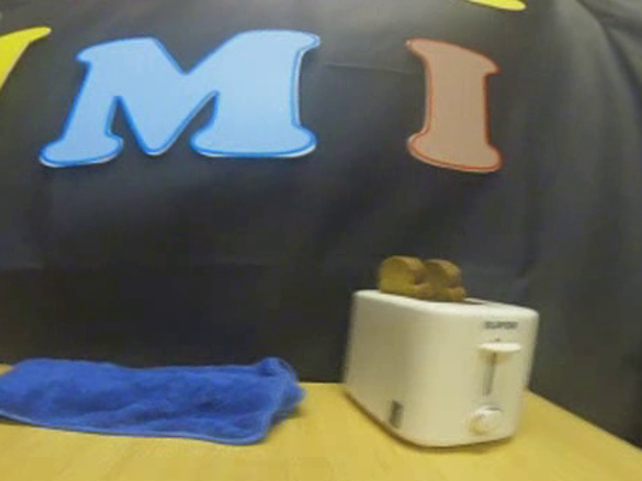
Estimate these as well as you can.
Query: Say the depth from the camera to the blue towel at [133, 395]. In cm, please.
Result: 36.6
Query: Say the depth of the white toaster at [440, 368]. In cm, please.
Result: 35.6
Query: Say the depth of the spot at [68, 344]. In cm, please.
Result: 52.6
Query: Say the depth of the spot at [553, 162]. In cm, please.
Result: 61.8
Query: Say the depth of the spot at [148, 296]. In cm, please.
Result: 54.1
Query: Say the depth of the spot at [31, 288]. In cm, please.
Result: 51.9
